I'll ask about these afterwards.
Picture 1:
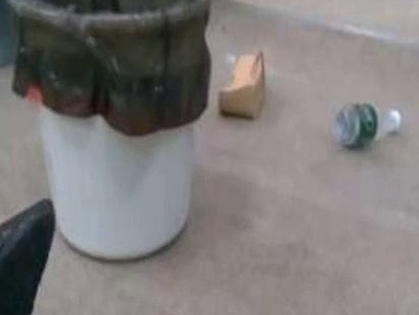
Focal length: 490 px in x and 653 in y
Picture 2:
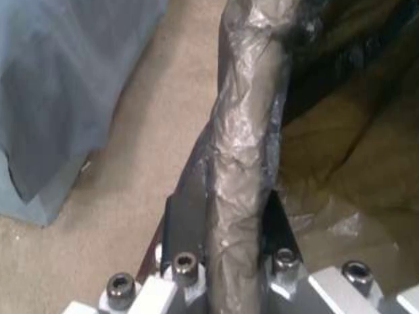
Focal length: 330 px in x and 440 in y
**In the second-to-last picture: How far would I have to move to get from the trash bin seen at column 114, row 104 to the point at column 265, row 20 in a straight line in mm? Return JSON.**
{"result_mm": 1113}

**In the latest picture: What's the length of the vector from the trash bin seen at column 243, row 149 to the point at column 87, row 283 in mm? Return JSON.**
{"result_mm": 467}

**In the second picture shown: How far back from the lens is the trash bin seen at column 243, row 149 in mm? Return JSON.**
{"result_mm": 108}

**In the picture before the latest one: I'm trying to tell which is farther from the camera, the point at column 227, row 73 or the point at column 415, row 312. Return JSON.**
{"result": "point at column 227, row 73"}

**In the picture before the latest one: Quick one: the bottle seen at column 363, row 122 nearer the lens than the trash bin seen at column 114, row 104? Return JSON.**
{"result": false}

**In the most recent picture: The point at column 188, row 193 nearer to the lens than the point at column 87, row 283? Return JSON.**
{"result": true}

